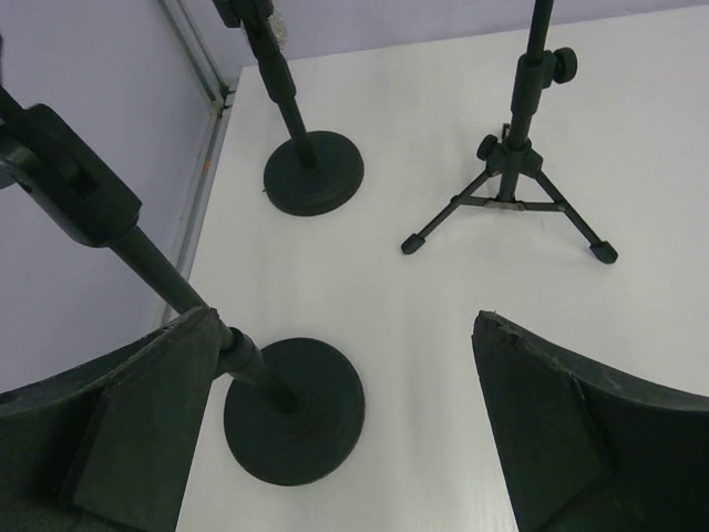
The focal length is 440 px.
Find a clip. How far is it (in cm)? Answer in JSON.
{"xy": [67, 177], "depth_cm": 11.5}
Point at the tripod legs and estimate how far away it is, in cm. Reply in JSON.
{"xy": [513, 200], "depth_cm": 39.0}
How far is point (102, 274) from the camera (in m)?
0.40
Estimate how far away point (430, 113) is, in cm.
49.2
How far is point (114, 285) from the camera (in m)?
0.42
